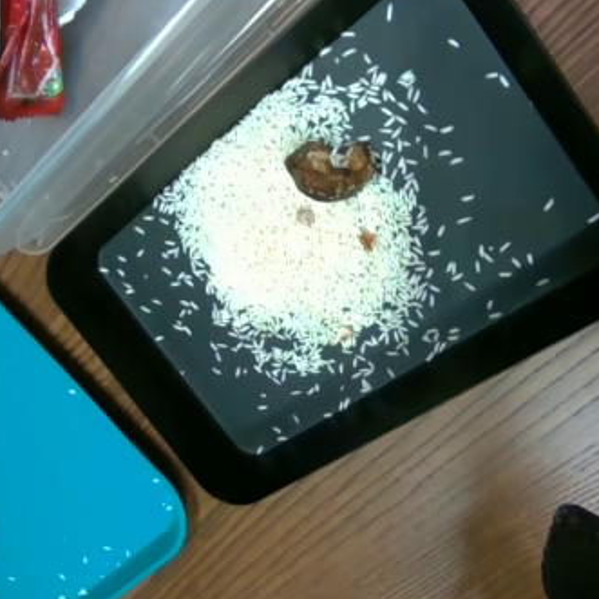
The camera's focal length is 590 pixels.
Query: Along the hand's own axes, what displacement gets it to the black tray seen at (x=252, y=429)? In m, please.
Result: left: 0.007 meters, then down: 0.149 meters, then forward: 0.241 meters
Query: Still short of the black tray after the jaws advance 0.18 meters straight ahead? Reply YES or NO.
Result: YES
